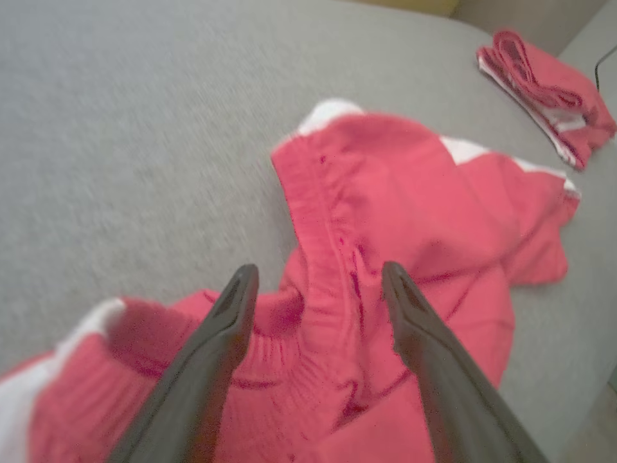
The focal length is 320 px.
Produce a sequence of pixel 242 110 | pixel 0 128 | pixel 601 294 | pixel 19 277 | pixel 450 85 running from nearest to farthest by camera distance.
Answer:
pixel 19 277 → pixel 0 128 → pixel 242 110 → pixel 601 294 → pixel 450 85

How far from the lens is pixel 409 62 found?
307 mm

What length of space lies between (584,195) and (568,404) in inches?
8.49

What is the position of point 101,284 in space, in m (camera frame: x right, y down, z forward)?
(-0.080, 0.021, 0.122)

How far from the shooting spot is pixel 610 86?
2.259ft

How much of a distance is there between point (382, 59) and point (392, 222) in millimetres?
230

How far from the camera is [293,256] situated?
141 millimetres

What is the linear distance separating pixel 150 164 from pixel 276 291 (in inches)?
3.43

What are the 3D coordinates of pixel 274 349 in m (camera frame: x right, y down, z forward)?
(-0.013, 0.047, 0.123)

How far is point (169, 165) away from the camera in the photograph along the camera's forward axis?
6.25 inches

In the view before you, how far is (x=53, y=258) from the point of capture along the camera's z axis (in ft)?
0.398

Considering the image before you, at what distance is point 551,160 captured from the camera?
308mm

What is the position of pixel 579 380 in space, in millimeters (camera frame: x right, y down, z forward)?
(188, 103, 202)

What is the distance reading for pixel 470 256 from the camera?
0.424 ft

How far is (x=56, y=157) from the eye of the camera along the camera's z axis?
0.471 feet

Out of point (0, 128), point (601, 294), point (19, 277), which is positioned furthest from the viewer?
point (601, 294)

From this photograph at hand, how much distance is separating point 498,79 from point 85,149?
40.4 centimetres

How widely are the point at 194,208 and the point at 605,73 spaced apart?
98.4 centimetres

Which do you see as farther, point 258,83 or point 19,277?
point 258,83

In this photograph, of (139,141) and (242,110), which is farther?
(242,110)

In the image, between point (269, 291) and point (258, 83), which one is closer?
point (269, 291)

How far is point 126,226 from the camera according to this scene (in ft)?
0.448
